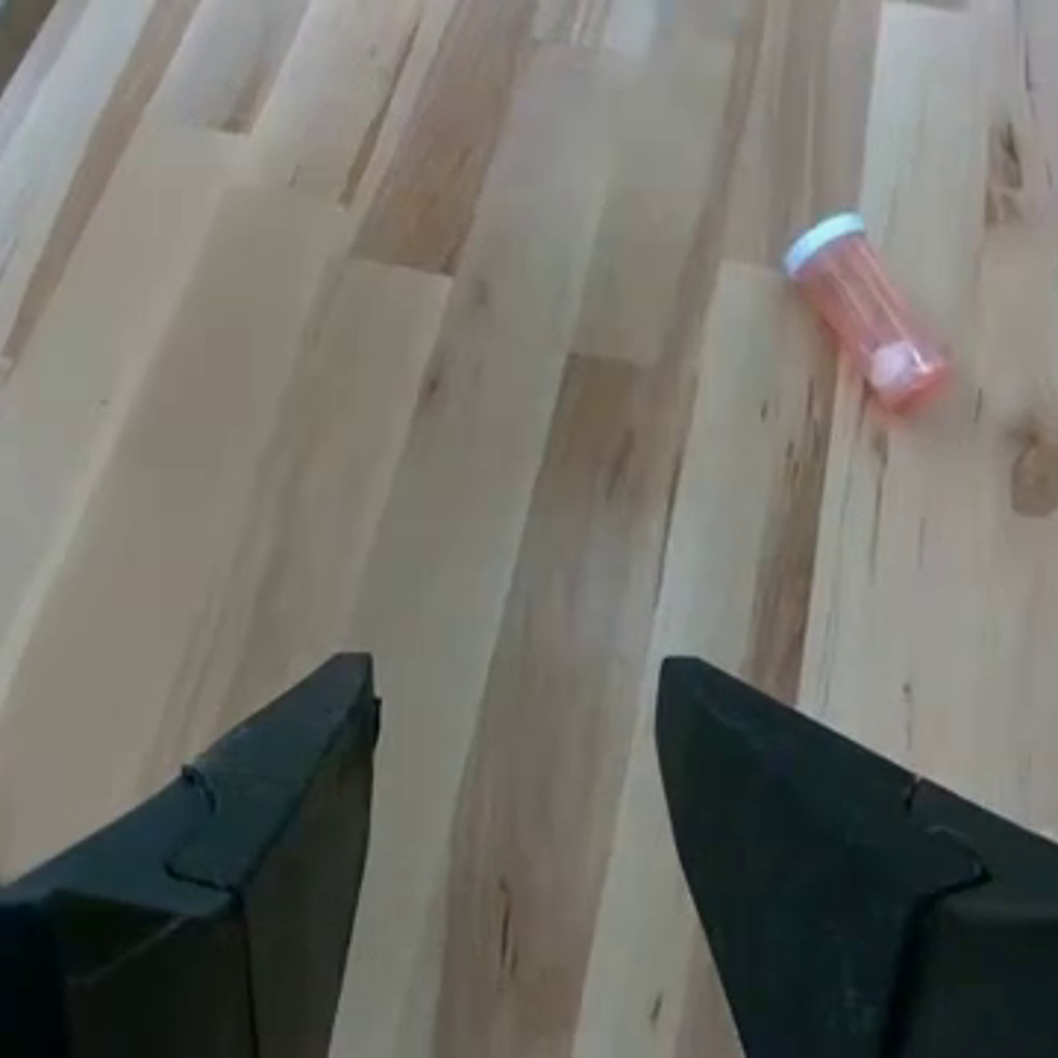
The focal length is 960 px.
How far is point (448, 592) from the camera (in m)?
0.283
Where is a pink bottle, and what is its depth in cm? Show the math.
Position in the image: (836, 265)
Endpoints: (814, 231), (925, 397)
Span in the image = √((925 - 814)² + (397 - 231)²) = 200 px
True span ≈ 6.3 cm
Distance = focal length × true span / span in the image = 960 × 6.3 / 200 = 30.2 cm
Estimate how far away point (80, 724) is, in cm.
26.9
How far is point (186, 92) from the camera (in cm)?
35.8
